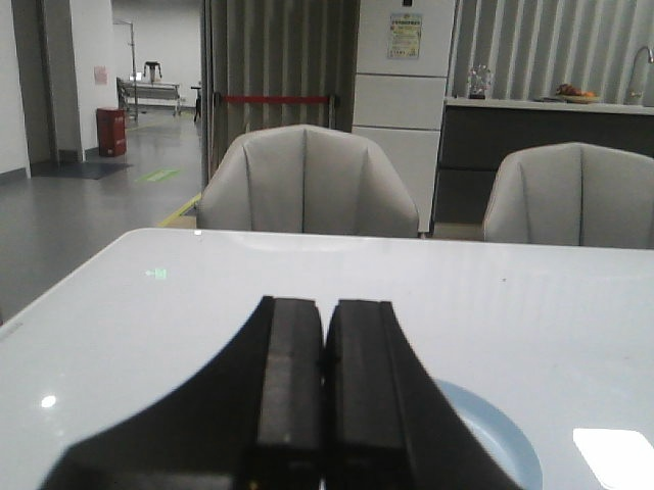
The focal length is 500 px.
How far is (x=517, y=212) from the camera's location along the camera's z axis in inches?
41.84

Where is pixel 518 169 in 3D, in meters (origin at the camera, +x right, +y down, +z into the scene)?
(0.416, -0.114, 1.098)

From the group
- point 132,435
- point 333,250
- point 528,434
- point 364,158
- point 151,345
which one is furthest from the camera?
point 364,158

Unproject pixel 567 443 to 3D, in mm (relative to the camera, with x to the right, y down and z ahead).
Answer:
(195, 181, 412)

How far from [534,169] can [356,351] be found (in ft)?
3.64

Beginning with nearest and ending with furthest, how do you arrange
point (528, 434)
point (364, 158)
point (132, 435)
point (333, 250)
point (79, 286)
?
point (132, 435) → point (528, 434) → point (79, 286) → point (333, 250) → point (364, 158)

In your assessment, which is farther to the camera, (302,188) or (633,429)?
(302,188)

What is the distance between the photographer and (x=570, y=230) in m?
1.10

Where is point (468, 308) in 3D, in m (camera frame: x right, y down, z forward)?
(0.182, 0.112, 0.652)

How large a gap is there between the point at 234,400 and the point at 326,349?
3.2 centimetres

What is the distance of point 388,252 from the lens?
85.5 cm

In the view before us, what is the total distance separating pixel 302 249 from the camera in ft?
2.80

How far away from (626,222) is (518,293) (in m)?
0.53

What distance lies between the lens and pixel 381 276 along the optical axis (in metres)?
0.75

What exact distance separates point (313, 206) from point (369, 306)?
109.9cm

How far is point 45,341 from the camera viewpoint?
53.3 cm

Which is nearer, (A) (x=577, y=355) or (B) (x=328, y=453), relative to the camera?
(B) (x=328, y=453)

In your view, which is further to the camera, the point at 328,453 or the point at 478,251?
the point at 478,251

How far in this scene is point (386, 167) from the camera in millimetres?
1176

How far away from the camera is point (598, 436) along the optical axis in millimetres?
421

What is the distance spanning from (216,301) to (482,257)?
0.46m

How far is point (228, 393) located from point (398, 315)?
1.833 feet

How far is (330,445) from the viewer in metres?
0.07
